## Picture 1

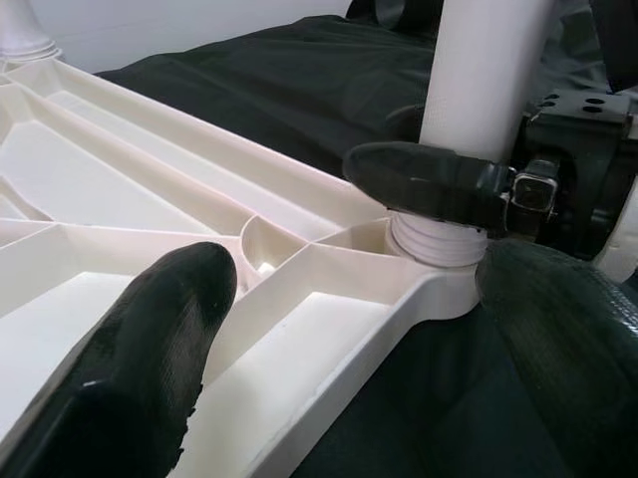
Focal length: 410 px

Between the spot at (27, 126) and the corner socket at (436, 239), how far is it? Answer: 352 mm
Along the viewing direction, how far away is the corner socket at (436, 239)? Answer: 170 mm
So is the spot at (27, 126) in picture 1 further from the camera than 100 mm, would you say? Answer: yes
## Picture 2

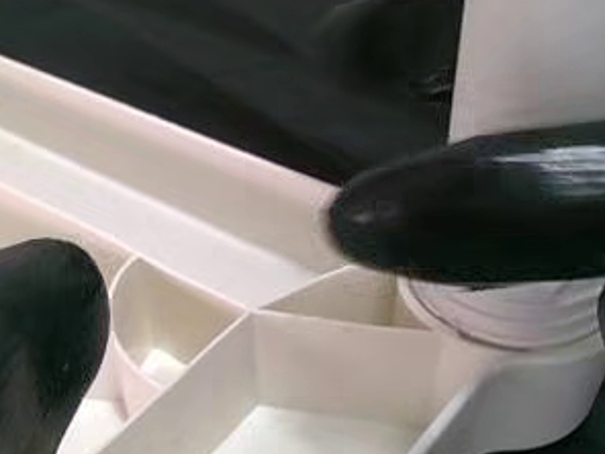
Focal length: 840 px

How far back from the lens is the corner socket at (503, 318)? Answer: 182 mm
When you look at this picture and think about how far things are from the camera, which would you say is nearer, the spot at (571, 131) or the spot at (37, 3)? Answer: the spot at (571, 131)
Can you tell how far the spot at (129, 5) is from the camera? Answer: 398 mm
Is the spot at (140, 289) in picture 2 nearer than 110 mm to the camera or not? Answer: no
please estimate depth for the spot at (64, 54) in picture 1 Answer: 446 mm
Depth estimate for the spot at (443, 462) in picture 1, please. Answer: 148 mm
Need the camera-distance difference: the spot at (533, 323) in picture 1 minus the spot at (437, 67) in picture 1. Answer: -73 mm
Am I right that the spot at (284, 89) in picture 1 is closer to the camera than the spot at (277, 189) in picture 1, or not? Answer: no
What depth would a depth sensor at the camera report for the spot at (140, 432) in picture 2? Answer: 167 mm
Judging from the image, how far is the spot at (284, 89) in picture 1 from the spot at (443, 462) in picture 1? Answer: 361 mm
